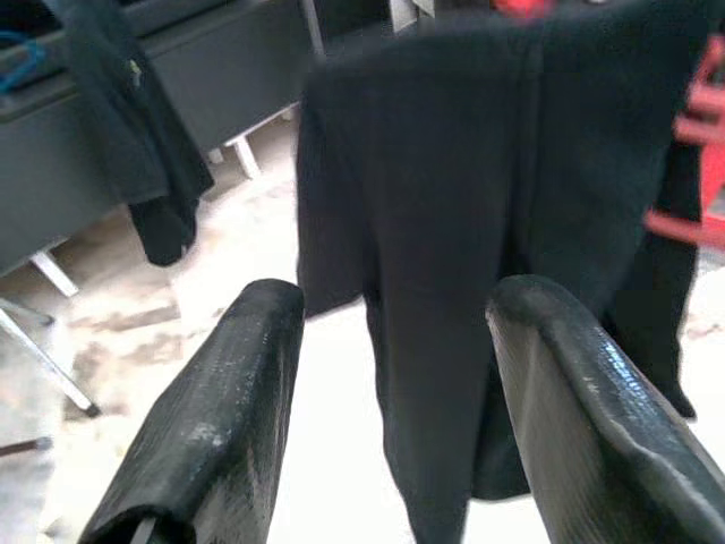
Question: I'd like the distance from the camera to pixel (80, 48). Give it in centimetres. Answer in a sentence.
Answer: The z-distance from the camera to pixel (80, 48) is 91.0 cm.

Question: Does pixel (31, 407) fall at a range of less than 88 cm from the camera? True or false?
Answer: false

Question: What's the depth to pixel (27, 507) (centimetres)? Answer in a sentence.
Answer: Seen from the camera, pixel (27, 507) lies at a depth of 95.5 cm.

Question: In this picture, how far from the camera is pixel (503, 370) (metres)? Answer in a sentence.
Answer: Relative to the camera, pixel (503, 370) sits at a depth of 0.096 m.

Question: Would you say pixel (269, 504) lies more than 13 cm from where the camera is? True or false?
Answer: false

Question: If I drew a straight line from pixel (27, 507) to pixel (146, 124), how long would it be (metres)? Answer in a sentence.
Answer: Pixel (146, 124) lies at a distance from pixel (27, 507) of about 0.859 m.

